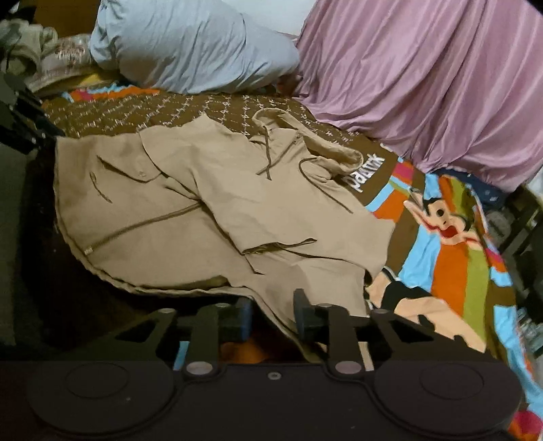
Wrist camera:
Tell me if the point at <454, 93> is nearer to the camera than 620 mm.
no
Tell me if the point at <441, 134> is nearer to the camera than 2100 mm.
yes
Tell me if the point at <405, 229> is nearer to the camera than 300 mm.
no
